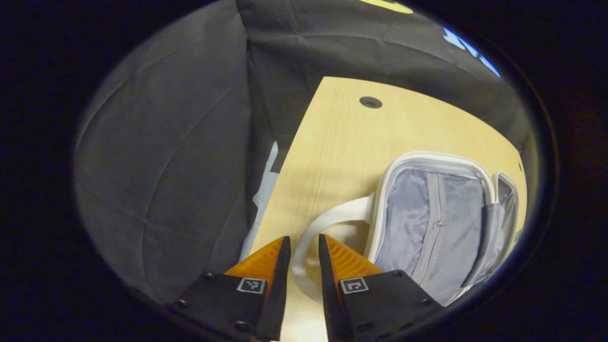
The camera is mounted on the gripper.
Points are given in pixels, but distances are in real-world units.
How much is the distance from pixel column 416, row 84 to pixel column 349, row 141? Tell me briefly.
They're about 606 millimeters apart.
How much is the distance from pixel column 340, row 143 to pixel column 302, row 76? Tell me briefly.
They're about 643 millimeters apart.
How much is the distance from pixel column 225, row 138 to pixel column 363, row 142? Tell me briefly.
They're about 597 millimeters apart.
Could you estimate how far pixel column 302, row 76 is from the camera? Tell me briefly.
I'd say 689 millimeters.
Where along the depth axis is pixel column 340, row 143, counting from the camera? Tell me briefly.
Around 307 millimeters.
whats closer to the camera pixel column 225, row 138 or pixel column 363, row 142
Tell me briefly.
Looks like pixel column 363, row 142.
So how far away from us is pixel column 349, row 141 in this picture? Tell me briefly.
Looks like 306 millimeters.
